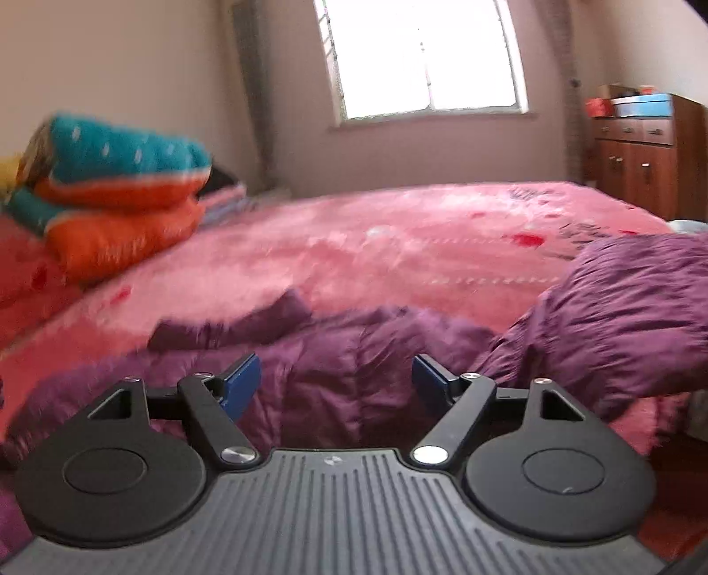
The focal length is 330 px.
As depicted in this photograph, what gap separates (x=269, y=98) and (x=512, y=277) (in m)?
2.24

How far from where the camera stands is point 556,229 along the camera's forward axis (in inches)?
23.04

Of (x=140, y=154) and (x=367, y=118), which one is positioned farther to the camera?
(x=367, y=118)

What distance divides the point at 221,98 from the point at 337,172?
3.256ft

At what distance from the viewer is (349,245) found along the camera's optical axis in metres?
0.72

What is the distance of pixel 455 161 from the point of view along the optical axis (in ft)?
6.32

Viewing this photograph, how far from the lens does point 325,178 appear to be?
2171mm

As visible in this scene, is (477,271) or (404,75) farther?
(404,75)

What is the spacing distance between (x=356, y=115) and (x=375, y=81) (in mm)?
287

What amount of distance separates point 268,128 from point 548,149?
192.5 cm

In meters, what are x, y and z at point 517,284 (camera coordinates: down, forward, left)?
(-0.023, 0.419, -0.231)

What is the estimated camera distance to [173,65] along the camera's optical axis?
4.482ft

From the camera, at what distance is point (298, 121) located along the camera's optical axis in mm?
2036

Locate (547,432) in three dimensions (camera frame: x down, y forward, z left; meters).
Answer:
(0.030, 0.060, -0.044)

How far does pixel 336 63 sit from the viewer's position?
1.87 metres

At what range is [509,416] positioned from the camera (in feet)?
0.28

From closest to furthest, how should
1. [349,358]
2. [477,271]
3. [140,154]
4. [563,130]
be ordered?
1. [349,358]
2. [477,271]
3. [140,154]
4. [563,130]

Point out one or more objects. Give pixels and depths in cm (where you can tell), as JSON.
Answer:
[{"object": "bright window", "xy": [425, 58]}, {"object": "bed", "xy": [398, 248], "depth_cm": 64.1}, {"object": "wooden dresser", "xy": [642, 159]}]
